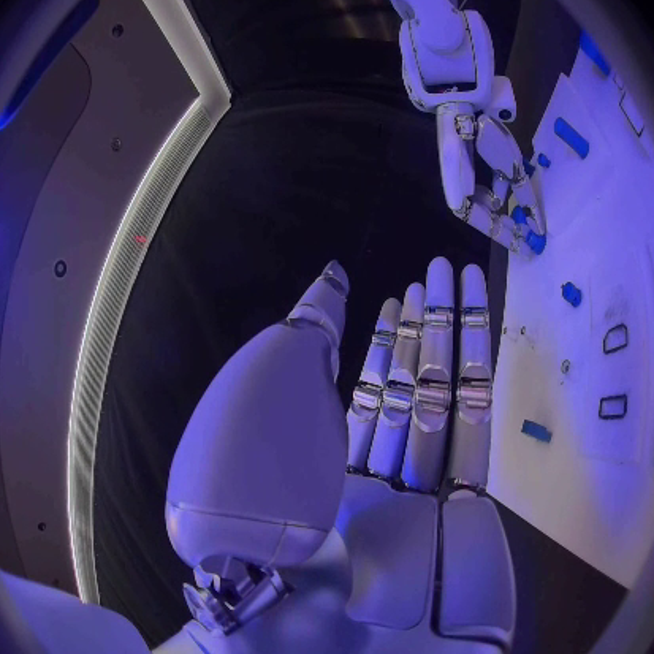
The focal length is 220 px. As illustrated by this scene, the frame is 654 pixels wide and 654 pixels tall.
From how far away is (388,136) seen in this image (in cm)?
77.8

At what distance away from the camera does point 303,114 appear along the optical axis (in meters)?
0.962

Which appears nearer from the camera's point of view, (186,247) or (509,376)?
(509,376)

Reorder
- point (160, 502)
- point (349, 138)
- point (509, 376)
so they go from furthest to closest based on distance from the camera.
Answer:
point (349, 138) > point (160, 502) > point (509, 376)

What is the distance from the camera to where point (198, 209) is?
943mm

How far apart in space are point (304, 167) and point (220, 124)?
3.287 ft

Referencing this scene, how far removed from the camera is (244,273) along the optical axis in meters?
0.750

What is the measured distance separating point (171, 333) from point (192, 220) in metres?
0.486

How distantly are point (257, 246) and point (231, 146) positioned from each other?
73.7 cm

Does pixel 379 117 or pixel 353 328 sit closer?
pixel 353 328

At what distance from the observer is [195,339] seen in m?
0.732

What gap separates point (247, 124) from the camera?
1.083 meters

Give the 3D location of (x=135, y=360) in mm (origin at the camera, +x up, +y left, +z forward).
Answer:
(-111, 933, 793)

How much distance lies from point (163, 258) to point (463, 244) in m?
1.322

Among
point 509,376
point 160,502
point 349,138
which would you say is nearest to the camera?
point 509,376

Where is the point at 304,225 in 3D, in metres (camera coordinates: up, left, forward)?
(0.292, 0.078, 0.742)

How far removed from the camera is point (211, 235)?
0.857 m

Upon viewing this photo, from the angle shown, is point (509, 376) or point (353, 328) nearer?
point (509, 376)

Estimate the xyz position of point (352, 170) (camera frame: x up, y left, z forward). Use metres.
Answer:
(0.493, -0.099, 0.764)

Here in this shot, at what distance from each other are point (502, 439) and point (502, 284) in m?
0.185

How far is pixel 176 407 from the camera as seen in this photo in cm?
67.7

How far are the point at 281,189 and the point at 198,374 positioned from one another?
26.31 inches

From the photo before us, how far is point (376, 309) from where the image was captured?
1.989ft
